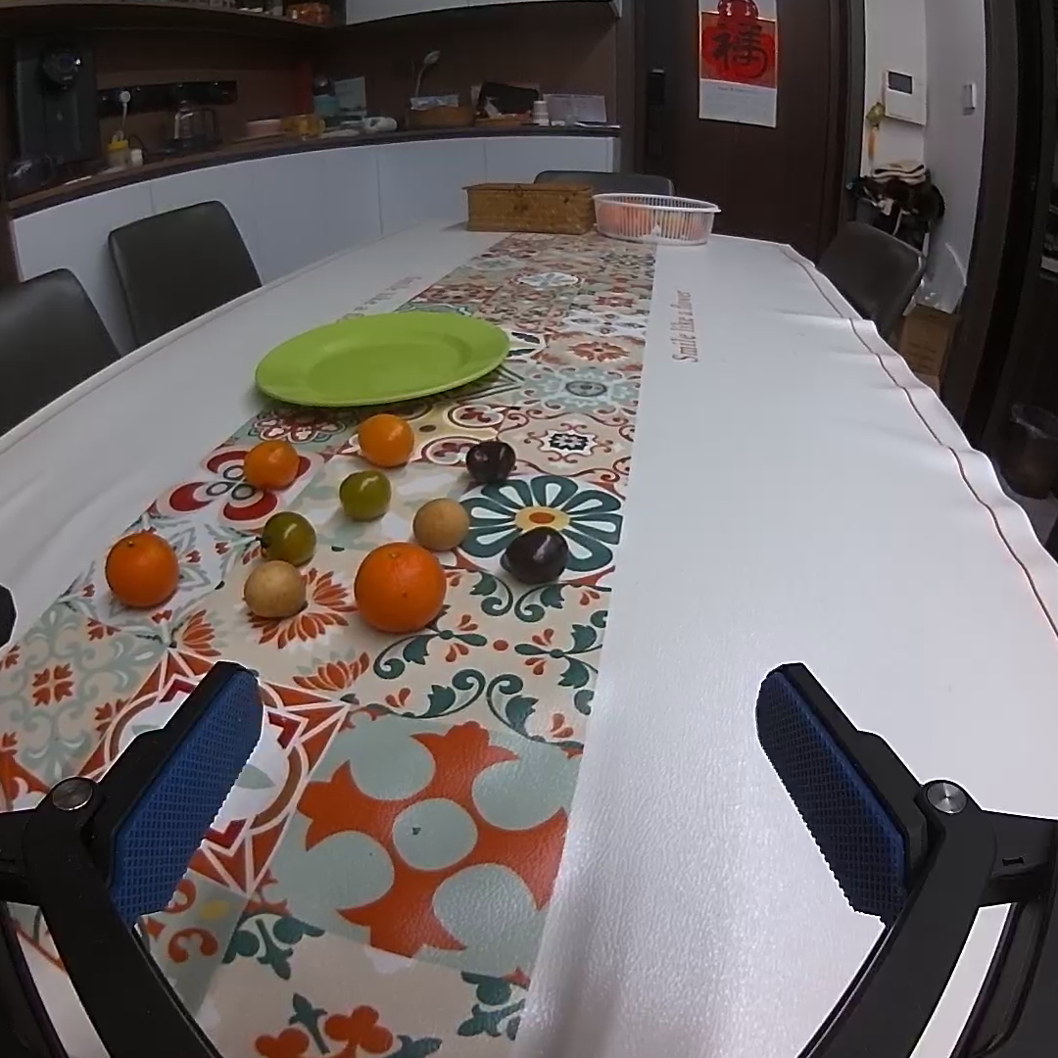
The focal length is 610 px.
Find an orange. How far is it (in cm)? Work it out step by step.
Position in the image: (400, 588)
Edge pixels: (355, 588), (445, 588)
Span in the image = 445 − 355 = 90 px
Real span ≈ 3.9 cm
Depth = focal length × real span / span in the image = 610 × 3.9 / 90 = 26.4 cm
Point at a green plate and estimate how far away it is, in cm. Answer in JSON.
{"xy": [389, 358], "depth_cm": 52.9}
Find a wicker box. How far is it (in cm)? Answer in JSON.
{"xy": [498, 207], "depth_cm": 115.5}
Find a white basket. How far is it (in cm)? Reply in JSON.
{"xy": [628, 216], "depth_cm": 106.3}
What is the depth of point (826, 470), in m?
0.37
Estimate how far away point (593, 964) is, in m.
0.14
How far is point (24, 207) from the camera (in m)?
0.76
